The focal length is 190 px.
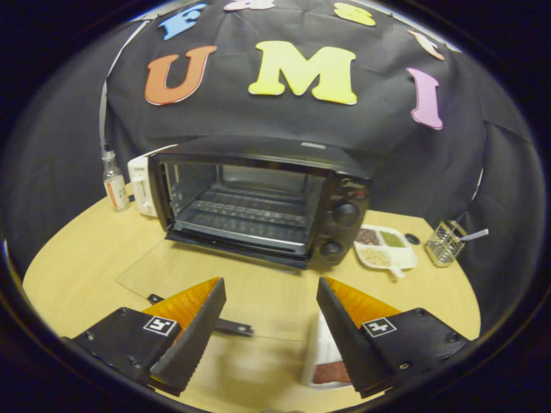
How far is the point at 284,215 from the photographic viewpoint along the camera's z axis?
0.389m

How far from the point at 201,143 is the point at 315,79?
44.4 cm

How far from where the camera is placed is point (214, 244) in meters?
0.303

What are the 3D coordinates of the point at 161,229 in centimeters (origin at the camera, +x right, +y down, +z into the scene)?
(-25.6, 5.7, 36.5)

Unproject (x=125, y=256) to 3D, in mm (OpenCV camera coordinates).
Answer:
(-299, 109, 273)

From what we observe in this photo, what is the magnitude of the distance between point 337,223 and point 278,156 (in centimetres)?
13.1

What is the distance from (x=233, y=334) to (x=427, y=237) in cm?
55.6

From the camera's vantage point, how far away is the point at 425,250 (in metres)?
0.356

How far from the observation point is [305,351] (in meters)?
0.159

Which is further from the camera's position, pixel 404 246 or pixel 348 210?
pixel 404 246

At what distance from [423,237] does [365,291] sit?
1.058 feet

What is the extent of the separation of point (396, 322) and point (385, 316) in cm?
1.3

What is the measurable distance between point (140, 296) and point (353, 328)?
299 millimetres

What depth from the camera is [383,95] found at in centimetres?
44.6

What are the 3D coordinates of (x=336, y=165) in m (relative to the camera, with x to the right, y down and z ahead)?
(0.077, -0.060, 0.225)

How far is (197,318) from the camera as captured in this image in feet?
0.265

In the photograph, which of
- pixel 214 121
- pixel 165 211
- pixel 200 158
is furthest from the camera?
pixel 214 121

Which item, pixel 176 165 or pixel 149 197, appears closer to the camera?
pixel 176 165

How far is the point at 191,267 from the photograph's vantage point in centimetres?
28.3

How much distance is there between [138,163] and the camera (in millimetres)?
330

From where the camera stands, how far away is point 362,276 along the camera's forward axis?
29.1 cm

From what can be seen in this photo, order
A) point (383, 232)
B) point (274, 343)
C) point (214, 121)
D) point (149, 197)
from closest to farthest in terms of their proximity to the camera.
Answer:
point (274, 343), point (149, 197), point (383, 232), point (214, 121)
